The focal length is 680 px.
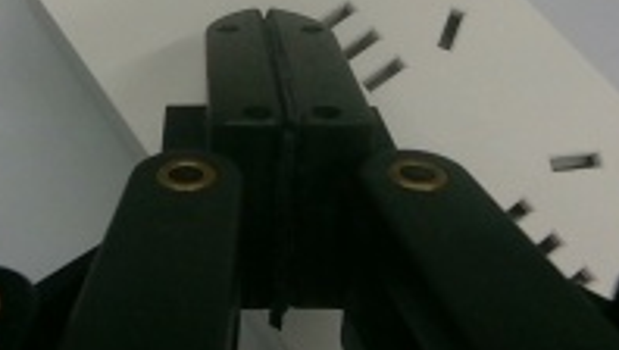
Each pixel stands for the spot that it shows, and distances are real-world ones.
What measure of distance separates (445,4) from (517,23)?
12 millimetres

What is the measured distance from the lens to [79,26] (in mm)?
111

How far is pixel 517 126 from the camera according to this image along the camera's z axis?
0.113 m

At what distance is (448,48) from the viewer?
11.7 centimetres

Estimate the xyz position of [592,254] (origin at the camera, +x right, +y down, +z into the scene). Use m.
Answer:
(0.042, 0.012, 0.111)

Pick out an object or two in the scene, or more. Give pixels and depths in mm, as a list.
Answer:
- white power strip [429,42]: 115 mm

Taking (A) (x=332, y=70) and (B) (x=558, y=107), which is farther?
(B) (x=558, y=107)

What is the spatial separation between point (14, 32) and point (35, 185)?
0.118 feet

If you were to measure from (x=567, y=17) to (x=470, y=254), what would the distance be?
103 millimetres

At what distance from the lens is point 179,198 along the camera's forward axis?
0.236 ft

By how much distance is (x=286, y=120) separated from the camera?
82 millimetres

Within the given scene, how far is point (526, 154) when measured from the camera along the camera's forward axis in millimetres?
113

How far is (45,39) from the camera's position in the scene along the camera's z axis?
0.466 feet

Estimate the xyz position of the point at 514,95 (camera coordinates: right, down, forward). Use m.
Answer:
(0.033, -0.013, 0.115)

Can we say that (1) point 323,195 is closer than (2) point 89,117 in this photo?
Yes

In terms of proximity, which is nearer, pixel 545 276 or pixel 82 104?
pixel 545 276

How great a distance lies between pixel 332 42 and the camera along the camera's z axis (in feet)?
0.335
